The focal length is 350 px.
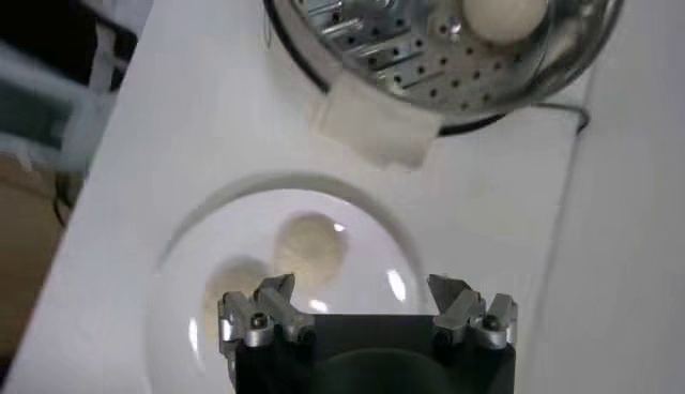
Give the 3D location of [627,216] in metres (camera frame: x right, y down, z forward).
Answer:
(0.336, 0.022, 0.414)

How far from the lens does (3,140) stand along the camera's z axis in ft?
2.684

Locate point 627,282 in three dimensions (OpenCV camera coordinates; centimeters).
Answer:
(31.6, 9.4, 39.1)

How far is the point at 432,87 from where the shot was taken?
0.317m

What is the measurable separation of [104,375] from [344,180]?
34.7 cm

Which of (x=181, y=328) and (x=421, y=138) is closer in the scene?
(x=421, y=138)

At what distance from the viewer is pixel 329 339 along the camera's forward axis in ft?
0.481

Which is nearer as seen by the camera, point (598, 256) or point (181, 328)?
point (181, 328)

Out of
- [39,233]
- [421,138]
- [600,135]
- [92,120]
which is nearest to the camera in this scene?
[421,138]

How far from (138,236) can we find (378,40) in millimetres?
333

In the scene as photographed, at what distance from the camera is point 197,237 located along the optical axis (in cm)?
38.6

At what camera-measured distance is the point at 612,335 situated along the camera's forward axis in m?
0.387

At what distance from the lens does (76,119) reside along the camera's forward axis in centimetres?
83.7

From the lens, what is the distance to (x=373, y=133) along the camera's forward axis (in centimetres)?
24.7

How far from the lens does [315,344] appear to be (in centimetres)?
14.3

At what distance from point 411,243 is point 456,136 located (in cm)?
15.9

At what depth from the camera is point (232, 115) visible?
424 millimetres

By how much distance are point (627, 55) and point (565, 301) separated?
353 mm

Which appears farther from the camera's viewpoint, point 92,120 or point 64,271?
point 92,120

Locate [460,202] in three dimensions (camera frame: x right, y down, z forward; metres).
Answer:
(0.155, 0.006, 0.476)

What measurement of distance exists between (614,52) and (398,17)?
404mm

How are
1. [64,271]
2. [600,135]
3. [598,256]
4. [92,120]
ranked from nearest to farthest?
[64,271] → [598,256] → [600,135] → [92,120]

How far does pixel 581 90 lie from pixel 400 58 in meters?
0.377
